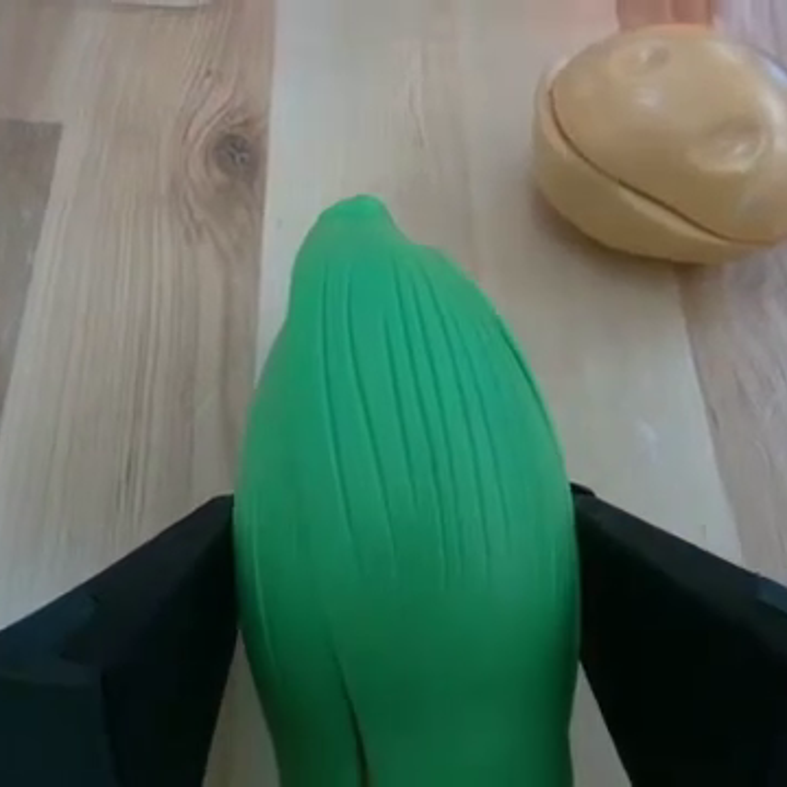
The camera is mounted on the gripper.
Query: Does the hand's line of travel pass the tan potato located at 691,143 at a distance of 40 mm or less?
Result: No
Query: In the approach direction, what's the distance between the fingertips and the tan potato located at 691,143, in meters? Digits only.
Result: 0.034
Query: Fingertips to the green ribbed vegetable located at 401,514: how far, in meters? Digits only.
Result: 0.030
